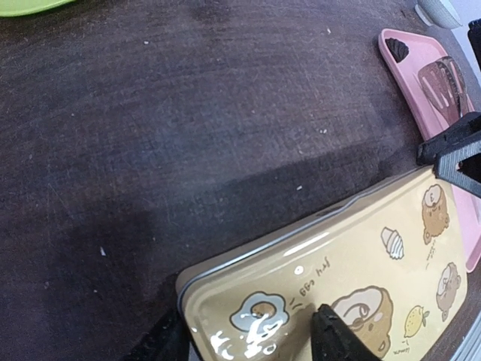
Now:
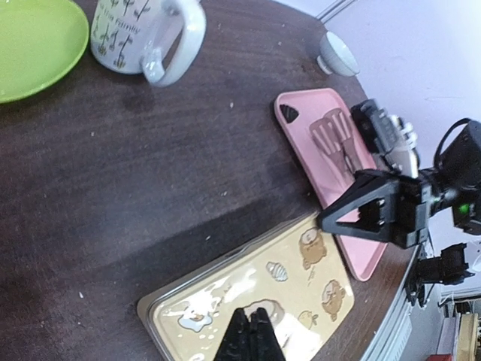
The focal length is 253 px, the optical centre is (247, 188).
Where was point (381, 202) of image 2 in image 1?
out of view
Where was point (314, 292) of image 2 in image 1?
[430, 279]
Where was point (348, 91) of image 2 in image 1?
[449, 48]
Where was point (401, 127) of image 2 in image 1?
out of view
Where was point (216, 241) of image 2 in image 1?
[309, 194]
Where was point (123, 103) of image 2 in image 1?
[190, 12]
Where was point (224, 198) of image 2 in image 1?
[323, 137]
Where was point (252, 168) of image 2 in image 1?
[357, 106]
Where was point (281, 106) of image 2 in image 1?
[387, 40]
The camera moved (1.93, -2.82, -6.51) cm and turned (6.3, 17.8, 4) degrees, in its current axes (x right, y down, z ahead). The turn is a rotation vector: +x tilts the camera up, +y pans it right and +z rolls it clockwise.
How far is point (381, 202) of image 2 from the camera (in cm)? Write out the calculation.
In image 1: out of view, so can't triangulate
Depth by eye ≈ 22.2 cm
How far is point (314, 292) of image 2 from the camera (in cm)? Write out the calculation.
In image 1: (430, 279)
Lens distortion: too large to triangulate
Depth by eye ≈ 21.3 cm
